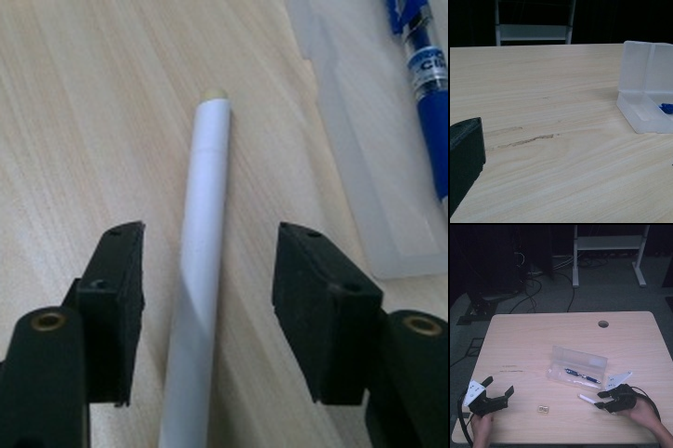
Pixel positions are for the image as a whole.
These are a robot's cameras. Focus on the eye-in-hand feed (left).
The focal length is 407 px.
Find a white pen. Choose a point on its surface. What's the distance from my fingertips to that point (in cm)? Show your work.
Where the fingertips would meet: pixel (201, 247), depth ≈ 11.2 cm
White pen: pixel (202, 253), depth ≈ 12.4 cm
Forward = object depth − fingertip depth = 12.4 − 11.2 = 1.2 cm
Right of the fingertips ≈ 0.1 cm
Down from the fingertips ≈ 0.2 cm
Total distance = √(forward² + right² + down²) = √(1.2² + 0.1² + 0.2²) = 1.2 cm
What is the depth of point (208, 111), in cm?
14.5
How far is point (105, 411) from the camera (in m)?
0.116
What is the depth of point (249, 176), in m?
0.144
